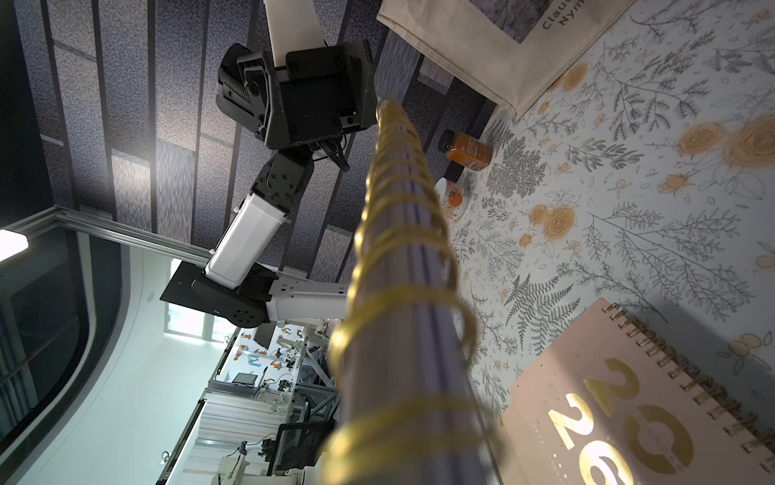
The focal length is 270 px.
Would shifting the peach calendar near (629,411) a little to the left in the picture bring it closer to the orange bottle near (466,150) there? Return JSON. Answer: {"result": "yes"}
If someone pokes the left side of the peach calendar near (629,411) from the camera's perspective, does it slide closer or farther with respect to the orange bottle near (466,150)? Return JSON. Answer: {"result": "farther"}
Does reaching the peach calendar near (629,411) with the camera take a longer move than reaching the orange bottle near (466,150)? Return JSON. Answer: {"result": "no"}
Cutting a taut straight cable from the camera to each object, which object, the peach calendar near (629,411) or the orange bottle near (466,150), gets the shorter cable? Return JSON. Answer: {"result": "the peach calendar"}
